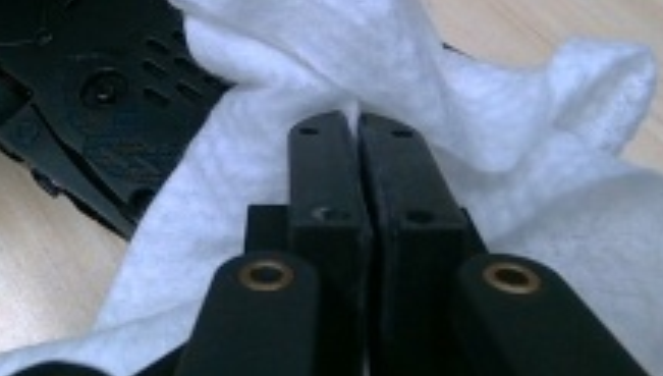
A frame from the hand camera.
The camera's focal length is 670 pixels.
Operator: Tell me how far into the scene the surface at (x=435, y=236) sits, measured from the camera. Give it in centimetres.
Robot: Somewhere near 7.2 centimetres.
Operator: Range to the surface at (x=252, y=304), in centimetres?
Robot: Close to 6.5 centimetres.
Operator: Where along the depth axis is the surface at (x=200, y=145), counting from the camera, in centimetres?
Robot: 10.3 centimetres from the camera.
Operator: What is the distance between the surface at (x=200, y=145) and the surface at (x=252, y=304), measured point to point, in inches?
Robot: Around 1.7 inches.
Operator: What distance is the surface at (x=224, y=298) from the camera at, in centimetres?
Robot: The surface at (x=224, y=298) sits about 6.5 centimetres away.
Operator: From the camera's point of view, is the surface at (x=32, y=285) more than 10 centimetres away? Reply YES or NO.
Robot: YES
